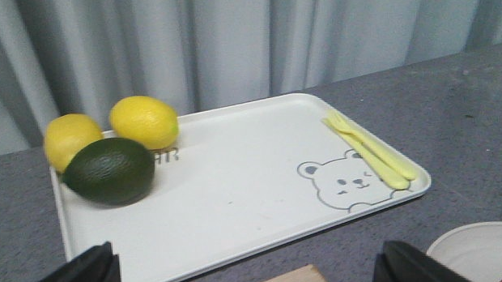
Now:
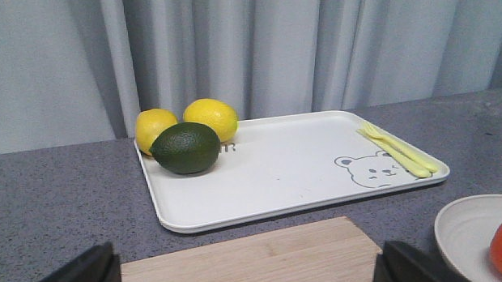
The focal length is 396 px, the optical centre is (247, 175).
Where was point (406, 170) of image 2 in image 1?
[380, 179]
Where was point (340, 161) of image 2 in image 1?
[304, 169]
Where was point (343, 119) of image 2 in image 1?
[305, 105]
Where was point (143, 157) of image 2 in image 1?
[59, 180]
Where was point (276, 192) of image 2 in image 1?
[228, 224]
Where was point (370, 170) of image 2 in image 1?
[339, 181]
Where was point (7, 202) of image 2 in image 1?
out of view
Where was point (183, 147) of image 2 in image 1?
[105, 175]
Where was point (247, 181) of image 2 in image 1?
[192, 209]
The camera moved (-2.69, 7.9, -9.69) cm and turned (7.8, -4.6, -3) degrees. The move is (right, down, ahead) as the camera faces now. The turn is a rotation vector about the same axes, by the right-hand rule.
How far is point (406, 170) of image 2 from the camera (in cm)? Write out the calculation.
In image 1: (380, 179)
Lens distortion: small
With the camera's turn undone = (380, 179) rotated by (-7.8, 4.6, 3) degrees = (416, 242)
Shift in y = 242 − 170 = 72 px
Pixels from centre = 242 − 175 = 67 px
Depth = (focal length × move down − pixels from centre × move ahead) ÷ shift = (396 × 7.9 − 67 × (-9.69)) ÷ 72 = (3128.4 − (-649.23)) ÷ 72 = 3777.63 ÷ 72 = 52.5 cm
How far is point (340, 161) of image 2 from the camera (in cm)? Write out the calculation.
In image 1: (304, 169)
Lens distortion: small
With the camera's turn undone = (304, 169) rotated by (-7.8, 4.6, 3) degrees = (336, 227)
Shift in y = 227 − 161 = 66 px
Pixels from centre = 227 − 175 = 52 px
Depth = (focal length × move down − pixels from centre × move ahead) ÷ shift = (396 × 7.9 − 52 × (-9.69)) ÷ 66 = (3128.4 − (-503.88)) ÷ 66 = 3632.28 ÷ 66 = 55.0 cm
